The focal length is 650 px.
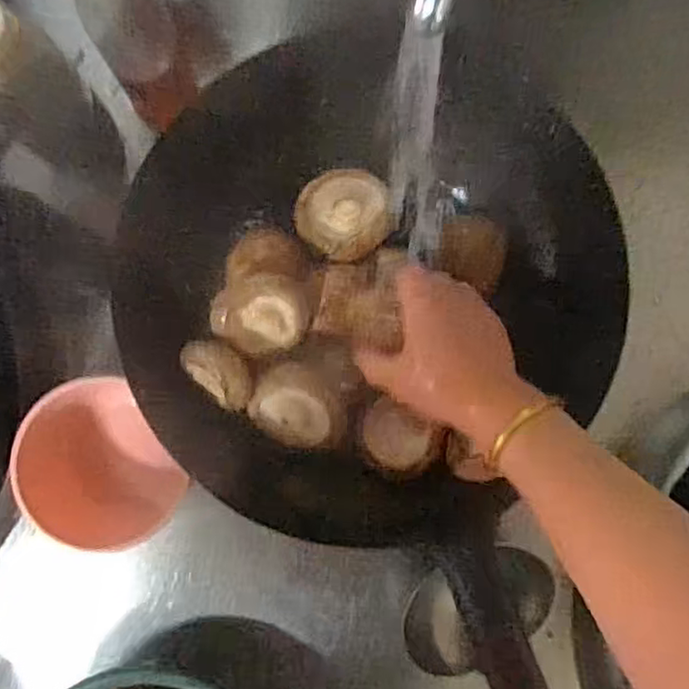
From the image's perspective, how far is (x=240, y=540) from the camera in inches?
21.04

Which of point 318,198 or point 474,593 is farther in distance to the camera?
point 318,198

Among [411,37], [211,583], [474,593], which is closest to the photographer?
[411,37]

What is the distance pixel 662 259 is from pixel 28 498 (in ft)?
1.834

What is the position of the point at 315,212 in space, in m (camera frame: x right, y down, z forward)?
(-0.021, -0.099, 0.489)

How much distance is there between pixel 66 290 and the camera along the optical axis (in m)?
0.535

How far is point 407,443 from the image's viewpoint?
1.555 feet

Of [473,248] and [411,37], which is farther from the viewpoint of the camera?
[473,248]

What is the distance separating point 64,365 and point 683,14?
1.938 feet

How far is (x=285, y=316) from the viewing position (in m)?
0.466

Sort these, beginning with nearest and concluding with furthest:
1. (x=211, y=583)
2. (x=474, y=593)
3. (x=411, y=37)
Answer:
1. (x=411, y=37)
2. (x=474, y=593)
3. (x=211, y=583)

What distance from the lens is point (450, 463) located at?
18.15 inches

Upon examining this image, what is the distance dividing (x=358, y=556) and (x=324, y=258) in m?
0.243

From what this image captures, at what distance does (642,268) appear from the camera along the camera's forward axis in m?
0.593

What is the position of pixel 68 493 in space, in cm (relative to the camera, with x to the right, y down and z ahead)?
(-20.9, 11.2, 49.4)

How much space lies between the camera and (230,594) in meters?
0.530

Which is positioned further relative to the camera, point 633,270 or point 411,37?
point 633,270

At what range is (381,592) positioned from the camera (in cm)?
53.0

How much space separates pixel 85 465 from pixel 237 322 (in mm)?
173

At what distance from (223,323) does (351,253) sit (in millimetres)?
107

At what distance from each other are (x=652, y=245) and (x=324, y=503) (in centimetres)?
37.4

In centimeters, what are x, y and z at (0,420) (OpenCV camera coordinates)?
(-24.8, 5.5, 47.1)

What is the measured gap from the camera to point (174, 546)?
0.527 m
